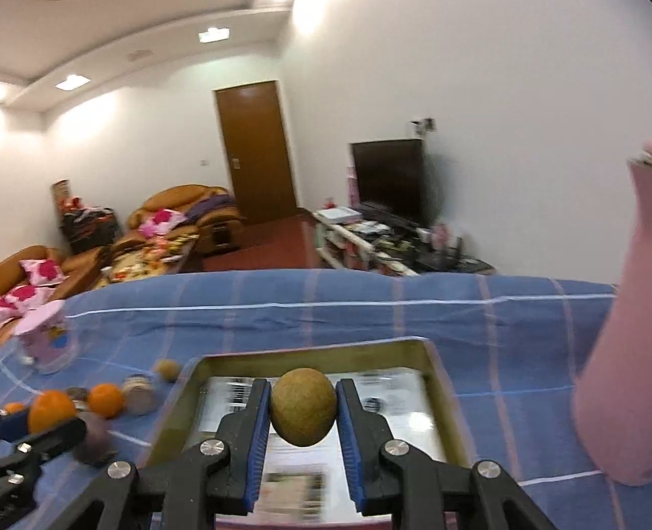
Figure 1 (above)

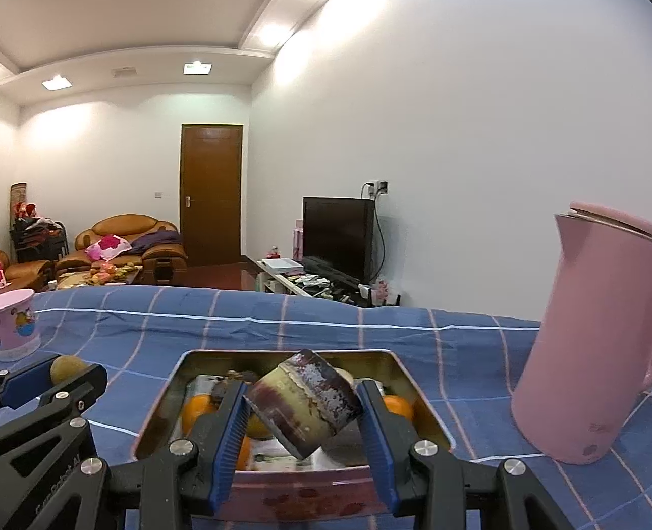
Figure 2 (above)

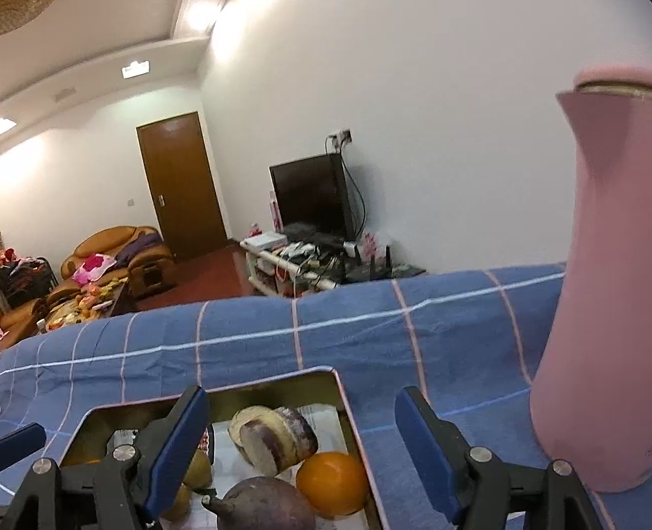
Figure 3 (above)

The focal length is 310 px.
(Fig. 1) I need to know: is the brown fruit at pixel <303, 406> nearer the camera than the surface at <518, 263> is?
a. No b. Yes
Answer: b.
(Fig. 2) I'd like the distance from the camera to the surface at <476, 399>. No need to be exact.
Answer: 0.3 metres
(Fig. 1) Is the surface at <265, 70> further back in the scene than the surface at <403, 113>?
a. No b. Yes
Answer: b.
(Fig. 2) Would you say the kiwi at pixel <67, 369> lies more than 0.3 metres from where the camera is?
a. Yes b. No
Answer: b.
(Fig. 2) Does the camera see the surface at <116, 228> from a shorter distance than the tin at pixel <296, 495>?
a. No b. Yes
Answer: a.
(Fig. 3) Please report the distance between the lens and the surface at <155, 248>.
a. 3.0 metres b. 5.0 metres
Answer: a.
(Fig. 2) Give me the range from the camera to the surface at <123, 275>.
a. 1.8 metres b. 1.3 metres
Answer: a.
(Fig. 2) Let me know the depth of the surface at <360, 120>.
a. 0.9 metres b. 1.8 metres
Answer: b.
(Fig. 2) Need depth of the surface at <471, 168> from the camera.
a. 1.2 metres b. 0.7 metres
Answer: a.
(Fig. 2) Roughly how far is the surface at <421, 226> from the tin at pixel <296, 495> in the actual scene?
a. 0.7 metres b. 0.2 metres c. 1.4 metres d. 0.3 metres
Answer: c.
